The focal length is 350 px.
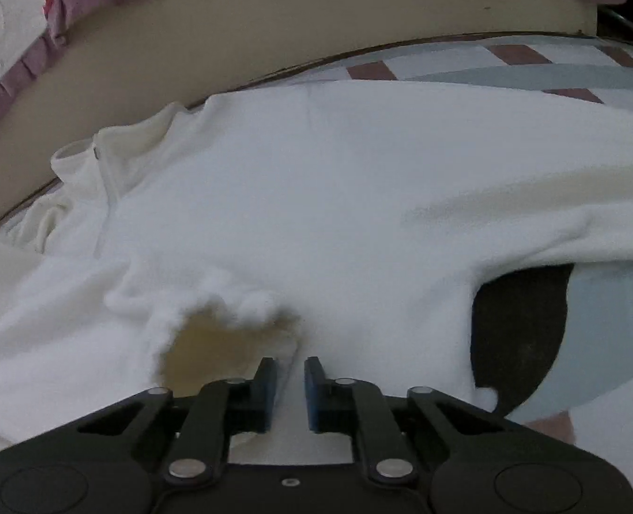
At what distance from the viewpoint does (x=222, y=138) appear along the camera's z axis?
30.5cm

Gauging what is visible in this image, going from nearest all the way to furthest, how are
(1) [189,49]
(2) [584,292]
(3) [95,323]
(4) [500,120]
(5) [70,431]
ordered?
1. (5) [70,431]
2. (2) [584,292]
3. (3) [95,323]
4. (4) [500,120]
5. (1) [189,49]

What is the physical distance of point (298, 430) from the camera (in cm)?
12.5

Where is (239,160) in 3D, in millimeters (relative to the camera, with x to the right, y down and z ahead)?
(-63, -80, 275)

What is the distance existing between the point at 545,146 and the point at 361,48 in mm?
279

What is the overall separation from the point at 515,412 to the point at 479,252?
0.080 meters

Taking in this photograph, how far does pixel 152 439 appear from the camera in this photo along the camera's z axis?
0.064 meters

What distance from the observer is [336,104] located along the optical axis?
0.918 ft

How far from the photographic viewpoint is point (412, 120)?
24.2 centimetres

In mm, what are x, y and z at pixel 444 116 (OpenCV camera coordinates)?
(98, -107, 237)

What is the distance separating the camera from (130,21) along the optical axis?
310 millimetres

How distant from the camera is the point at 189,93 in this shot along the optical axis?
0.408 m

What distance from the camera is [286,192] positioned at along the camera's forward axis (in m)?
0.233

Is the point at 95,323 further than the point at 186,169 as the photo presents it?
No

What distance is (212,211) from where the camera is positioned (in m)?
0.249

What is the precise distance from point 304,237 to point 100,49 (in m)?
0.396

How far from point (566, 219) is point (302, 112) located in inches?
8.86

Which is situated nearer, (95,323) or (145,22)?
(95,323)

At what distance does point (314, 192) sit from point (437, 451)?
0.185 m

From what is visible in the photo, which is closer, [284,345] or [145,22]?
[284,345]

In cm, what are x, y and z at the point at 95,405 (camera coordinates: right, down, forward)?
(-12.0, 8.0, 14.9)

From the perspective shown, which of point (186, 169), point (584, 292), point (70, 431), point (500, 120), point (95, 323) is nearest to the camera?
point (70, 431)

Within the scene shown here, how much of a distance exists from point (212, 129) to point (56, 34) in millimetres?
281
